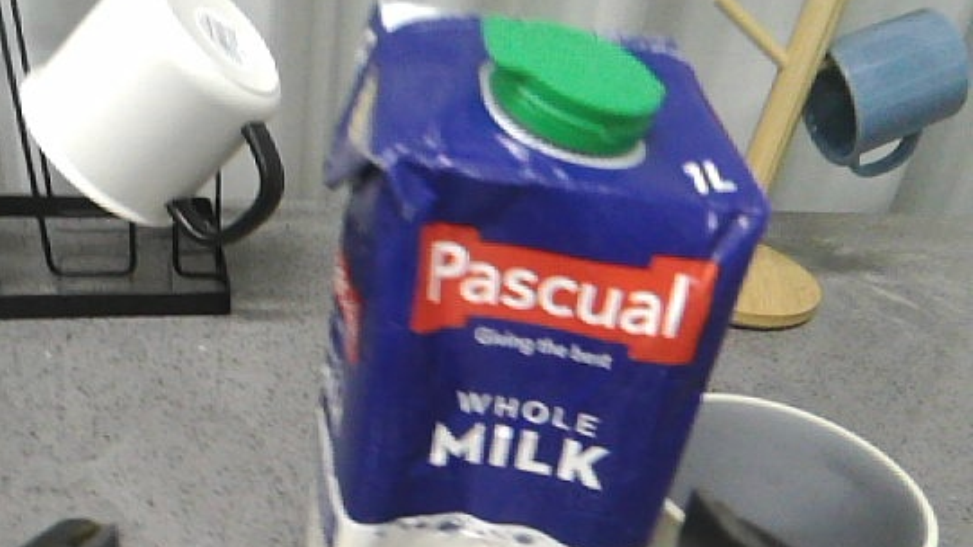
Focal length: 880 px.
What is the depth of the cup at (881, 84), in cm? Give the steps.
Real size ≈ 7.2 cm
Endpoints: (838, 39), (923, 127)
Size in the image = √((923 − 838)² + (127 − 39)²) = 122 px
Distance from the camera = focal length × real size ÷ size in the image = 880 × 7.2 ÷ 122 = 51.9 cm
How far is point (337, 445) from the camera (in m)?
0.193
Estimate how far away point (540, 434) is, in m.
0.175
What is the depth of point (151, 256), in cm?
51.4
